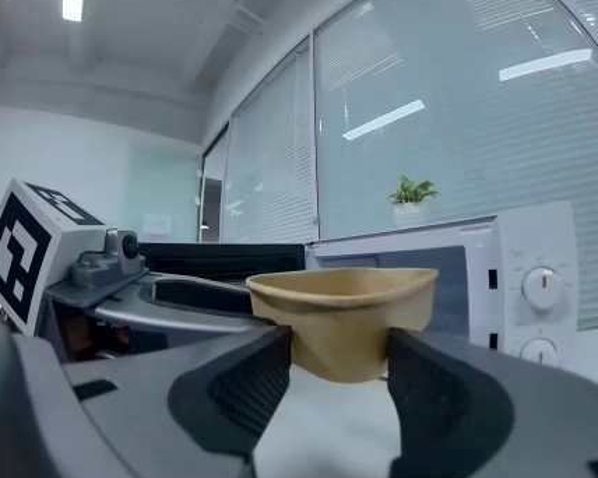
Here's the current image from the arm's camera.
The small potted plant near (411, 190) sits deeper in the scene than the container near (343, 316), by 19.9 cm.
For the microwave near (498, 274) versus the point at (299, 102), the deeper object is the point at (299, 102).
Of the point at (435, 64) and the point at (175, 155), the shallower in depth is the point at (435, 64).
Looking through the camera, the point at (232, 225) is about 154.0 cm away.
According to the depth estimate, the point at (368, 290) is 19.5 cm from the camera.
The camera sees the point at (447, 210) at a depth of 47.3 cm.
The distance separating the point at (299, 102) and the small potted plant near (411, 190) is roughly 97.1 cm.
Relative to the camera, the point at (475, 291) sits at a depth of 19.8 cm.
